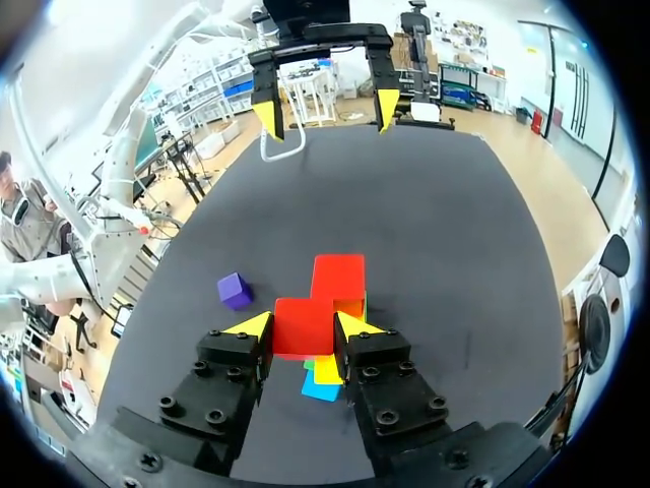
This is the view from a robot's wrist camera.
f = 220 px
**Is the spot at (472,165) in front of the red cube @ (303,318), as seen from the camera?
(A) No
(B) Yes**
(A) No

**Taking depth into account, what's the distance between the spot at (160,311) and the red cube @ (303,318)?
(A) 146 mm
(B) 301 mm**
(B) 301 mm

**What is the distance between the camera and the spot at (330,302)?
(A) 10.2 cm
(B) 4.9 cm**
(A) 10.2 cm

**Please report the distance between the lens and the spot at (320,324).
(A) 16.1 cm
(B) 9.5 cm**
(B) 9.5 cm

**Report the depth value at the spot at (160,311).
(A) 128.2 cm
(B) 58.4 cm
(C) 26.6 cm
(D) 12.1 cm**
(C) 26.6 cm

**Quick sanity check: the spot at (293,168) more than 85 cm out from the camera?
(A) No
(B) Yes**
(A) No

